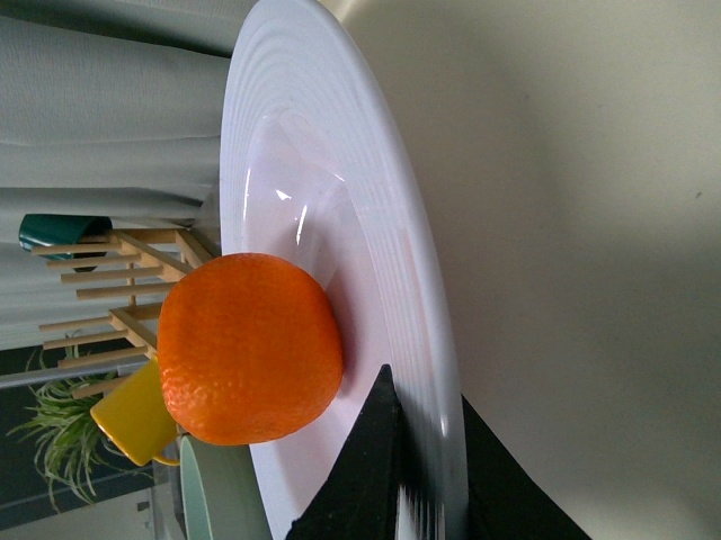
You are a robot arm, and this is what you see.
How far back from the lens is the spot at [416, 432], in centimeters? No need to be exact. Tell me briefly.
Approximately 8 cm.
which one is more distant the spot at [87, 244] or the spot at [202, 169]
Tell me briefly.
The spot at [87, 244] sits farther back.
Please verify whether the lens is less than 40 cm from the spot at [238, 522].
Yep.
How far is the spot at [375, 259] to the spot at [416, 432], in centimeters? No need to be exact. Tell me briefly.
3 cm
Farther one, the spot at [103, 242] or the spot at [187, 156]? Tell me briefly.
The spot at [103, 242] is the more distant one.
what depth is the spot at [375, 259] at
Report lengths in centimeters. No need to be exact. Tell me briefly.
Its depth is about 8 cm.
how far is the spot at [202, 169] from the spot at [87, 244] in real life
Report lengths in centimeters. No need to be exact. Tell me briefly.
approx 21 cm
